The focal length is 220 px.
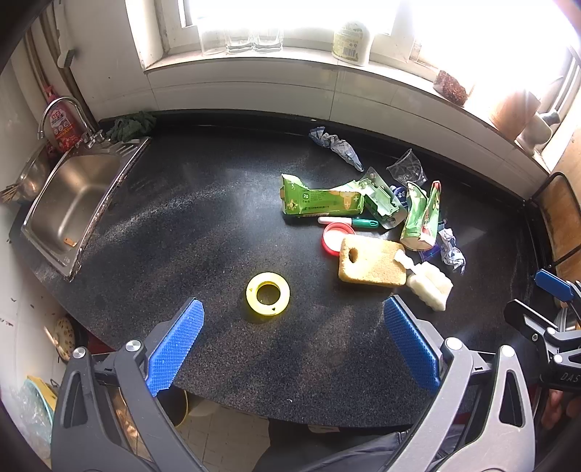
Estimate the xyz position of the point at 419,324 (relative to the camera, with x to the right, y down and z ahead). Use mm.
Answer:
(57, 40, 82)

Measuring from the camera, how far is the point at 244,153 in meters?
0.425

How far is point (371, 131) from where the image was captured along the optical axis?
0.418 meters

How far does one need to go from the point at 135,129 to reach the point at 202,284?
0.464 meters

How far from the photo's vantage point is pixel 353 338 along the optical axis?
0.275 m

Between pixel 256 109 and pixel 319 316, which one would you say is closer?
pixel 319 316

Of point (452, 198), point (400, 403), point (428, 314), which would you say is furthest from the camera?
point (452, 198)

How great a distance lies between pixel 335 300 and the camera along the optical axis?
0.985 ft

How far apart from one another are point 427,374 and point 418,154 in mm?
482

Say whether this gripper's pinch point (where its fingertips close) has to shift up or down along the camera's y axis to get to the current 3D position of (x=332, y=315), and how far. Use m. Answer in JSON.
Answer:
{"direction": "down", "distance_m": 0.075}

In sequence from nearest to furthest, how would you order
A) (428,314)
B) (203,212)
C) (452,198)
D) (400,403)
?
(400,403)
(428,314)
(203,212)
(452,198)

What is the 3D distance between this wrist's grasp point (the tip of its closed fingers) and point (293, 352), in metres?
0.180

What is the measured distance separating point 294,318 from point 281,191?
0.189m

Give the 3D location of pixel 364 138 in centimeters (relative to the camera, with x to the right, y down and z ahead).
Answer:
(15.5, -20.6, 42.3)

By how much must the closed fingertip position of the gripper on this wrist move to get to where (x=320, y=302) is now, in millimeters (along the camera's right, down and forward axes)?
(40, 58, 168)

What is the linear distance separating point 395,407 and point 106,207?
0.644 meters

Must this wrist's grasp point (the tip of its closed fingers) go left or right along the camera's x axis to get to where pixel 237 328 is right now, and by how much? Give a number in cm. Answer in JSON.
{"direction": "left", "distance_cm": 7.3}

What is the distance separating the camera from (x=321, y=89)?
1.191 feet

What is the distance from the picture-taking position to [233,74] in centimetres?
35.8

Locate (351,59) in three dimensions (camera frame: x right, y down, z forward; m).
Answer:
(0.110, -0.324, 0.305)

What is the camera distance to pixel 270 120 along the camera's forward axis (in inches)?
17.27

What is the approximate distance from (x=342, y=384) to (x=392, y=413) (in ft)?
0.325

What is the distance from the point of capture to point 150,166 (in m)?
0.410

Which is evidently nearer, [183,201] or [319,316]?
[319,316]

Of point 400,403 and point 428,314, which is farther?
point 428,314

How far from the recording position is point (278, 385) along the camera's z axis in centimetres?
24.4

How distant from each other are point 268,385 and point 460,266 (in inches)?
15.09
